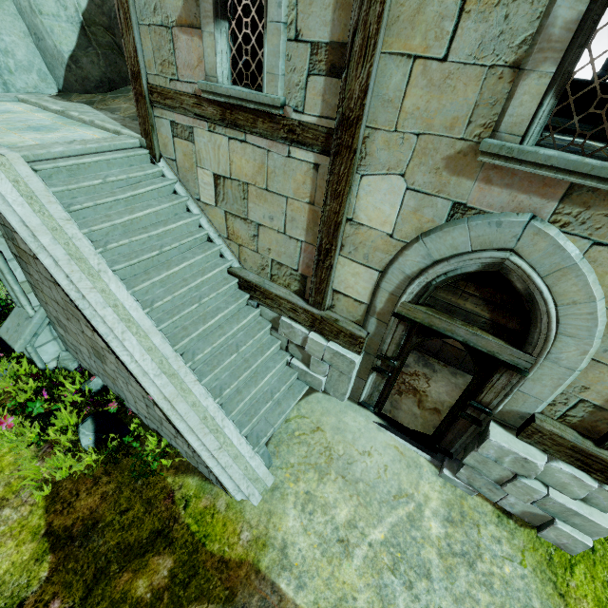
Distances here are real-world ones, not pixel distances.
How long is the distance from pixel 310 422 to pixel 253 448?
45.9 inches

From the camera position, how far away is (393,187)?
12.3 ft

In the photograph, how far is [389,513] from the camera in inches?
186

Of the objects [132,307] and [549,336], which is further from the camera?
[132,307]

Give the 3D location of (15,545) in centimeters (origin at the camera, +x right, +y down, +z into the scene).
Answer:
(-375, 315, 396)

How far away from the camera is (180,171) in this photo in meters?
5.69

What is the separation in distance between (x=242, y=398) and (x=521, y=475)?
4.28 metres

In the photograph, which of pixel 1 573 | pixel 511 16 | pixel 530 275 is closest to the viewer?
pixel 511 16

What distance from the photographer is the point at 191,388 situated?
15.1 ft

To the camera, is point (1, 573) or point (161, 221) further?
point (161, 221)

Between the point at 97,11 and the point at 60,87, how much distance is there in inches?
83.0

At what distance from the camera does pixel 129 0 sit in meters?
4.40

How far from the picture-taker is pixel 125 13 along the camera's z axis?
4523 millimetres

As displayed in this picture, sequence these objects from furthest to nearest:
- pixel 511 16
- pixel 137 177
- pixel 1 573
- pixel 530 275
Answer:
pixel 137 177, pixel 1 573, pixel 530 275, pixel 511 16

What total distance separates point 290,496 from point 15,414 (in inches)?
192

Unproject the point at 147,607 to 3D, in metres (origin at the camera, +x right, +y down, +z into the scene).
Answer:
(-1.88, 3.65, 3.66)

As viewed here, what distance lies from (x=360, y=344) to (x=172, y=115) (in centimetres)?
497

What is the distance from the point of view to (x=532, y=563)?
439 cm

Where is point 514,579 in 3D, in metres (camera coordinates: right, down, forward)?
(2.95, 3.85, 4.26)

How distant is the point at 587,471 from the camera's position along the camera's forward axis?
3918 mm

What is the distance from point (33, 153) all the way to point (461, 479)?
27.4 feet

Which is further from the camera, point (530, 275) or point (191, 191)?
point (191, 191)

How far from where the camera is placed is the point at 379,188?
12.6ft
